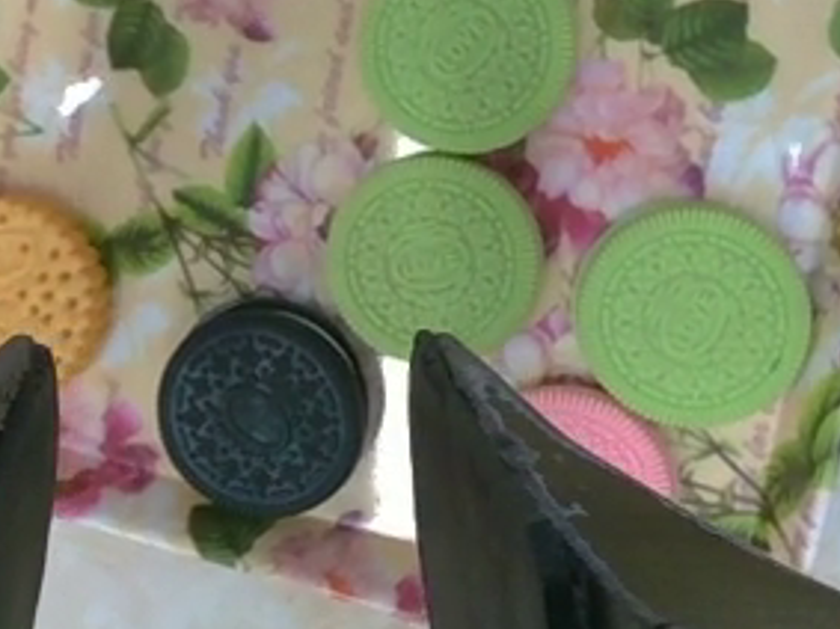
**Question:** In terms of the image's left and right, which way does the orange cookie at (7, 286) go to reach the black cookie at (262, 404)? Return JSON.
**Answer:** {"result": "right"}

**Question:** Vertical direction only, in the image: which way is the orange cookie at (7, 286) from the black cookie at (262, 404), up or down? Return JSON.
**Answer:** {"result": "up"}

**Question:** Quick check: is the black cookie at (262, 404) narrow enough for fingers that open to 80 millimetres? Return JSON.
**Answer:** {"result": true}

